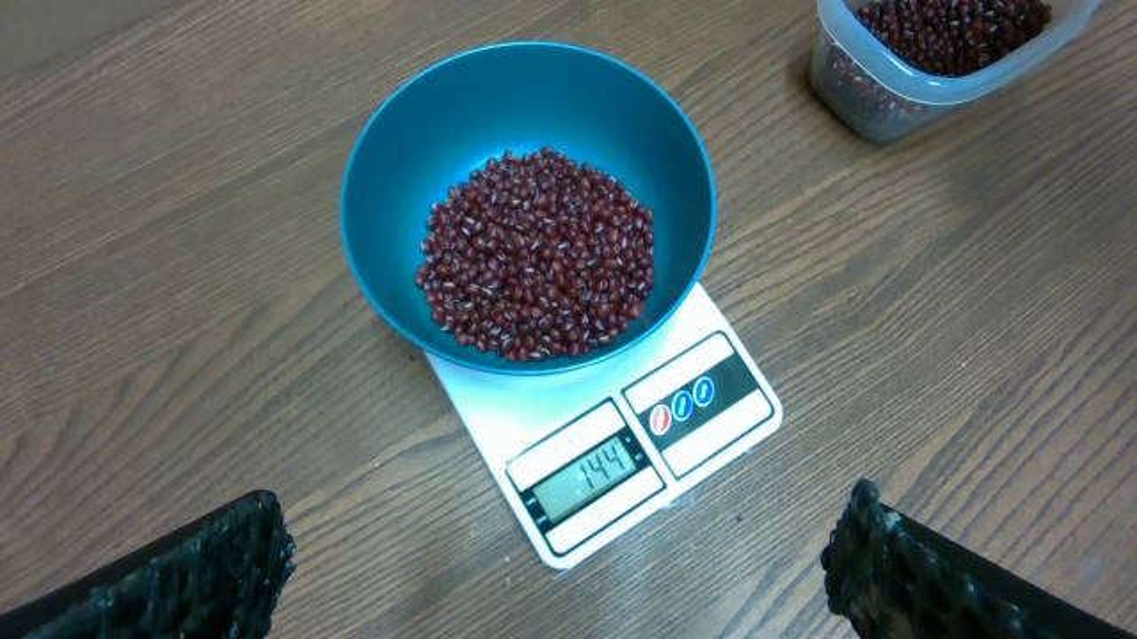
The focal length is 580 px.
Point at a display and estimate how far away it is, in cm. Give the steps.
Location: (587, 478)
Edges: (543, 506), (626, 450)
Size in the image = sqrt((626 - 543)^2 + (506 - 450)^2) = 100 px
True size ≈ 5.2 cm
Depth = focal length * true size / size in the image = 580 * 5.2 / 100 = 30.2 cm
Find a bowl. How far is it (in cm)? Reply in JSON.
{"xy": [523, 96], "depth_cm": 30.9}
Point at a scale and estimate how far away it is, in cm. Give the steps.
Location: (601, 437)
Edges: (489, 468), (729, 326)
Size in the image = sqrt((729 - 489)^2 + (468 - 326)^2) = 279 px
True size ≈ 15.4 cm
Depth = focal length * true size / size in the image = 580 * 15.4 / 279 = 32.0 cm
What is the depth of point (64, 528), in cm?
30.8
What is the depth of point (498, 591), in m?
0.300
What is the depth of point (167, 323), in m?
0.346
